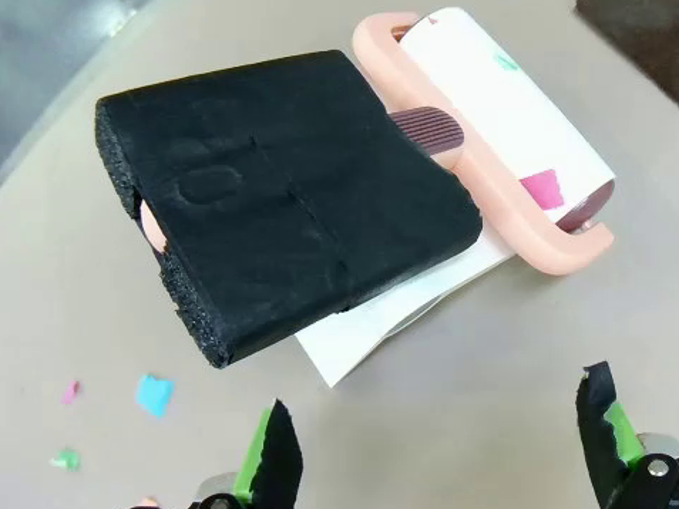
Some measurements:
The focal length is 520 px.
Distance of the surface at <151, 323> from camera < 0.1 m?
No
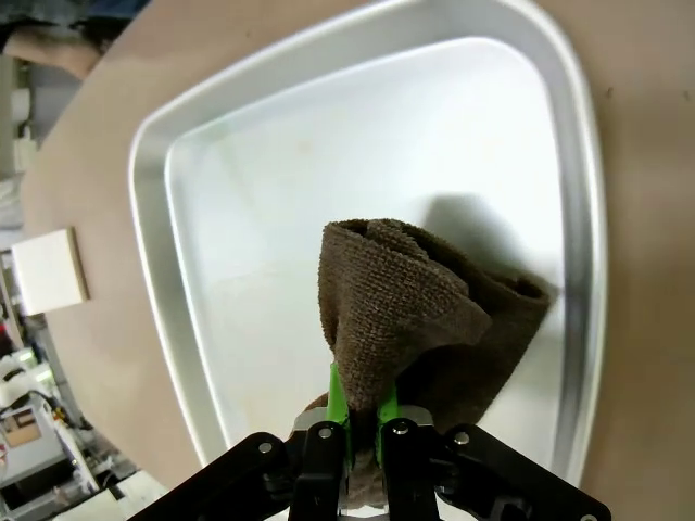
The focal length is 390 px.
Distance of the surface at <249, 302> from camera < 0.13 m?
No
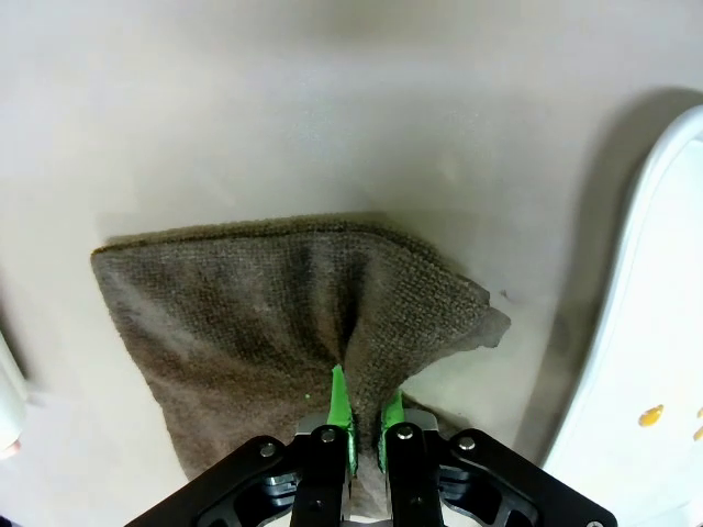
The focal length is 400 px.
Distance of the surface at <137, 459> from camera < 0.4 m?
Yes
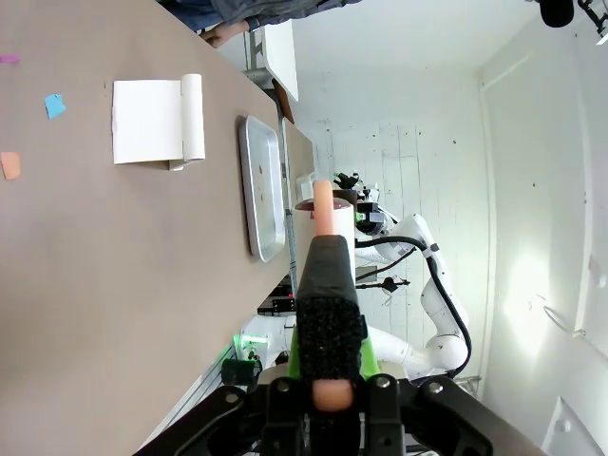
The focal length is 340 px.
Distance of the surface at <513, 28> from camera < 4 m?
Yes
